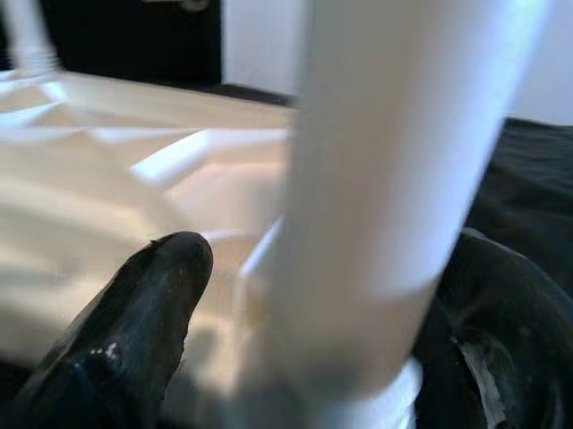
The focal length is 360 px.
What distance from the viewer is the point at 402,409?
0.103 metres

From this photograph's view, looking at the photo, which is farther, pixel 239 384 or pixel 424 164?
pixel 239 384

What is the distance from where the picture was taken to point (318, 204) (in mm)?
75

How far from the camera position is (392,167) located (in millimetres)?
65

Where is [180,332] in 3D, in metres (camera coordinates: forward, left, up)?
(0.078, 0.023, -0.027)

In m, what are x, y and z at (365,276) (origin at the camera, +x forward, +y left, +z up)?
(0.075, -0.017, -0.014)

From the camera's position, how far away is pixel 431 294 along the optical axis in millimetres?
83

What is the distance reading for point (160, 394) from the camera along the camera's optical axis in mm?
69

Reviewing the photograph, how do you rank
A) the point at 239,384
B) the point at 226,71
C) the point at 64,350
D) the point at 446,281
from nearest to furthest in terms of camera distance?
the point at 64,350 < the point at 446,281 < the point at 239,384 < the point at 226,71

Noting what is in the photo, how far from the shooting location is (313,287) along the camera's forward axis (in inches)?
3.22

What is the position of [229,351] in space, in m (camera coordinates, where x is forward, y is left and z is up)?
(0.125, 0.020, -0.050)

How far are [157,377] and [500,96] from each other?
82 millimetres

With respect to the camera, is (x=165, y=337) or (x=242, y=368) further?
(x=242, y=368)

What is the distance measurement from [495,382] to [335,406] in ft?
0.132

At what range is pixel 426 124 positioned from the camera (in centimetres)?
6.2

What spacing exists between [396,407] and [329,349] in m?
0.033

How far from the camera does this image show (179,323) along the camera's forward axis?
0.077 metres

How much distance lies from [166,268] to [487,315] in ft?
0.215

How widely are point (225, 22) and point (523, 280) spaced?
62.3 centimetres

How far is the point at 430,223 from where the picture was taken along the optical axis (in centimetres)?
7.1

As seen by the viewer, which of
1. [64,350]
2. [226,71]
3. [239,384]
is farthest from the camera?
[226,71]

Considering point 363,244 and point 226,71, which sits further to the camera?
point 226,71

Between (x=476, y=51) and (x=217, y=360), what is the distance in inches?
4.52
